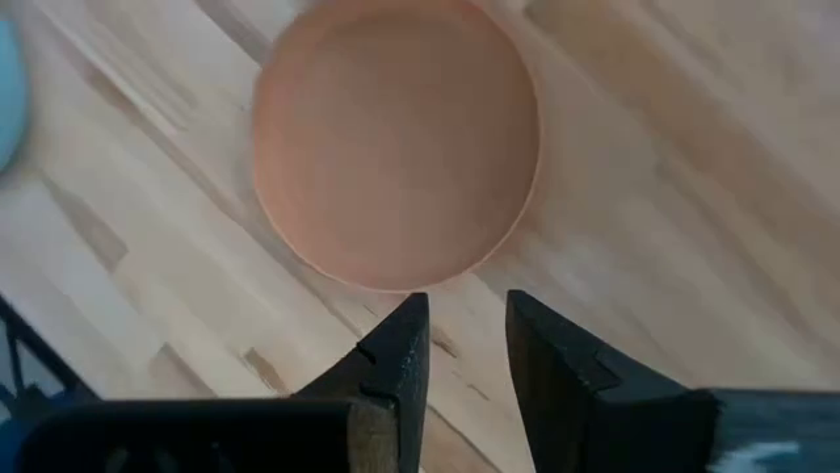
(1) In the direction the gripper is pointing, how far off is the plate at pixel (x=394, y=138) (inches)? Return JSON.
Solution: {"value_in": 7.2}
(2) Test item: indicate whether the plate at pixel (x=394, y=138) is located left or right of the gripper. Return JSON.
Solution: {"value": "left"}
